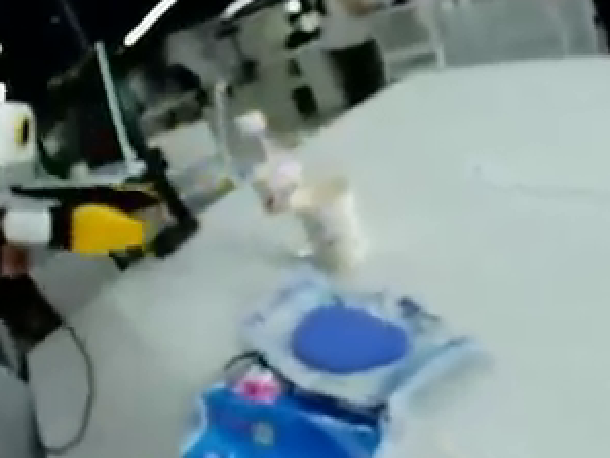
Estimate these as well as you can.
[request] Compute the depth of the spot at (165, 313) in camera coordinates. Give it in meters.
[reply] 0.548
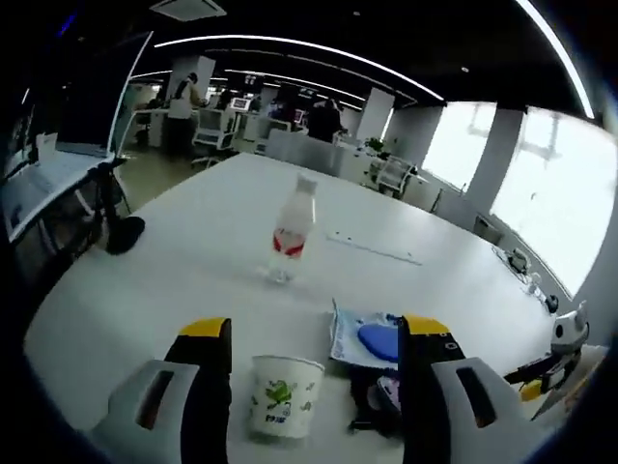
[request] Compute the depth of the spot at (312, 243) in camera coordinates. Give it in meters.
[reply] 0.453
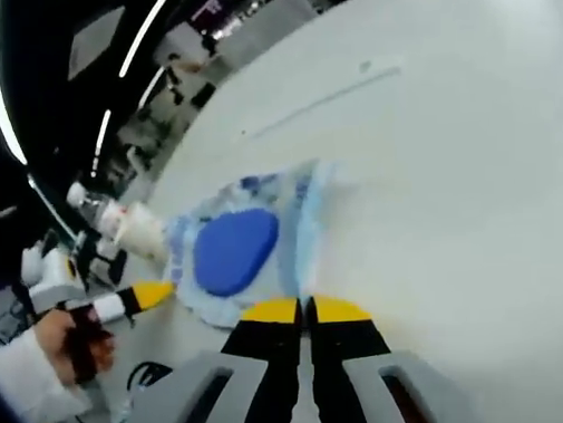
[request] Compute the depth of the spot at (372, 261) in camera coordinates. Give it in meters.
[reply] 0.114
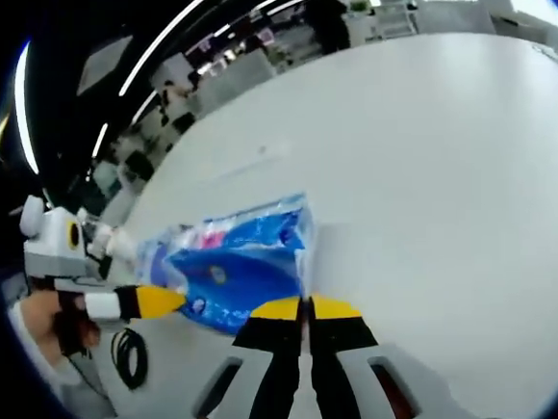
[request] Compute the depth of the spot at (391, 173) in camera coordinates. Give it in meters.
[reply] 0.166
